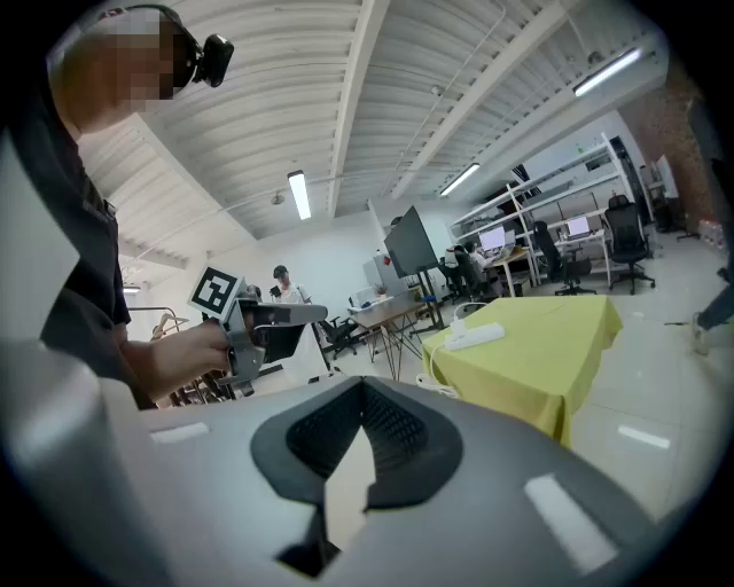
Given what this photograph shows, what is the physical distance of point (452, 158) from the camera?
8.955 feet

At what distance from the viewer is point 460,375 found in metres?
0.537

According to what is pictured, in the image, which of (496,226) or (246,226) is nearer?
(246,226)

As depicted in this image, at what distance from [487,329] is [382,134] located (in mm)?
2581

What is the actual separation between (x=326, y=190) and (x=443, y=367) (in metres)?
3.115

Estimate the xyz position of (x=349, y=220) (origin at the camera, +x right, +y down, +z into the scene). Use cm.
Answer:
(-36.2, -154.7, 357.9)

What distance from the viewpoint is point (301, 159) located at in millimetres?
1839

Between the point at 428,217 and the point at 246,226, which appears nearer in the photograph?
the point at 246,226

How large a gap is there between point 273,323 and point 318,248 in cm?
344.8

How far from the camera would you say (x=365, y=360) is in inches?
100.57

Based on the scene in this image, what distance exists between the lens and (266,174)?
1827 mm

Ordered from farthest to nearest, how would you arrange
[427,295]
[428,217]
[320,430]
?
[428,217]
[427,295]
[320,430]

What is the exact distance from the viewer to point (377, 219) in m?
3.529

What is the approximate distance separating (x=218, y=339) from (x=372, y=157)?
2985 mm

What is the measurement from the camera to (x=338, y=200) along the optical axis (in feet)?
10.457

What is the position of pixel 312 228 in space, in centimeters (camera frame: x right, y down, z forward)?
(-111.5, -132.6, 341.5)

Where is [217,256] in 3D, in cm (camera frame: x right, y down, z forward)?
(-311.5, -75.4, 294.3)

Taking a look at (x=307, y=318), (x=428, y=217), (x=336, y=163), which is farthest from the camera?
(x=428, y=217)

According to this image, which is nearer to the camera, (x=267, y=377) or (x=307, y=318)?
(x=307, y=318)

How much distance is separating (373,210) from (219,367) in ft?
12.698

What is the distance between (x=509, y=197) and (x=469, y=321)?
3602mm

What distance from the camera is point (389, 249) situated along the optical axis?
2.752m

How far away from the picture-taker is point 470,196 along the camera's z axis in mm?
3994
